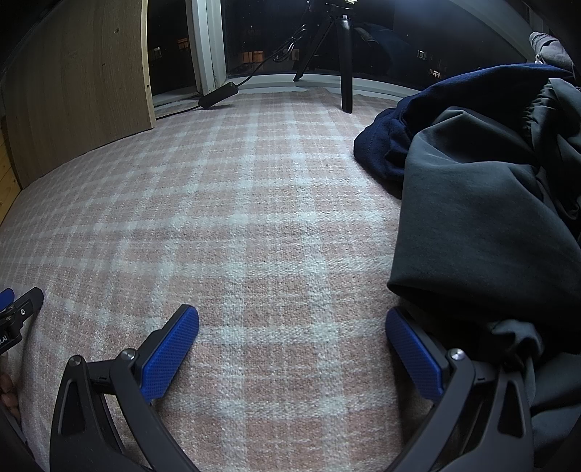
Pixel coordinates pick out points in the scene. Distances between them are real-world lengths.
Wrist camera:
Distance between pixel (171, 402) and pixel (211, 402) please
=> approx. 0.022 m
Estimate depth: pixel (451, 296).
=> approx. 0.073 m
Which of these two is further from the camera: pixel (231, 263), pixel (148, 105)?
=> pixel (148, 105)
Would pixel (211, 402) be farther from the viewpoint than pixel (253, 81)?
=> no
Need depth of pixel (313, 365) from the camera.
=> approx. 0.093 m
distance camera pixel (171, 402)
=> approx. 0.078 m
